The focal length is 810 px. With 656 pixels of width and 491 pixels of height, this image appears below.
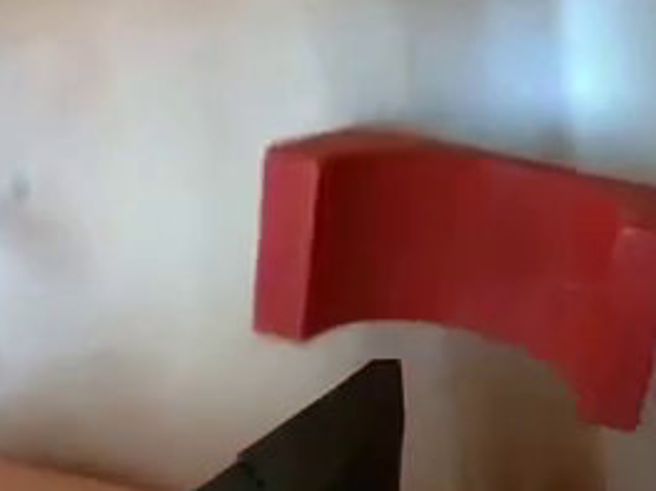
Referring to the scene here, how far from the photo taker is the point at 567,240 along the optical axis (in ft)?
0.373

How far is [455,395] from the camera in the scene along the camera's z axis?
0.149 meters

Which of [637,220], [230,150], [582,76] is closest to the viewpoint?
[637,220]

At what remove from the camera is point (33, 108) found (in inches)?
6.67

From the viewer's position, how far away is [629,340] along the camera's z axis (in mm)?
103

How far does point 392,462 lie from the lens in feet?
0.291

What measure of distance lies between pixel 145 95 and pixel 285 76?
2.9 cm

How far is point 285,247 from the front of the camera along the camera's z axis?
0.372ft

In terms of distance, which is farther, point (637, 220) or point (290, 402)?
point (290, 402)

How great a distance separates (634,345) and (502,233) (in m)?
0.026

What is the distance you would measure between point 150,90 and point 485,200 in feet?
0.237

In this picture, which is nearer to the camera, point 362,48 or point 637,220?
point 637,220

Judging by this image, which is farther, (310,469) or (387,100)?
(387,100)

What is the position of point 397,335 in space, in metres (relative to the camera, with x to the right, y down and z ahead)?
(0.013, 0.017, 0.150)

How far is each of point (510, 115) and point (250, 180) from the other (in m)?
0.050

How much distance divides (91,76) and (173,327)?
0.168 feet

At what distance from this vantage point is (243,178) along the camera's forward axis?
15.5 cm

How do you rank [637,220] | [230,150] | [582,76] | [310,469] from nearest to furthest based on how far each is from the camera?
[310,469] < [637,220] < [582,76] < [230,150]

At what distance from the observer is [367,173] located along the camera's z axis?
115 millimetres

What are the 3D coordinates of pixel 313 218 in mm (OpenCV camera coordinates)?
(-2, -4, 110)

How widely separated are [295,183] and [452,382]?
0.189ft

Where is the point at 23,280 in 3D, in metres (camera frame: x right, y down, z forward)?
(-0.063, 0.007, 0.183)

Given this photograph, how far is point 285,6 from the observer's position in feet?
0.469
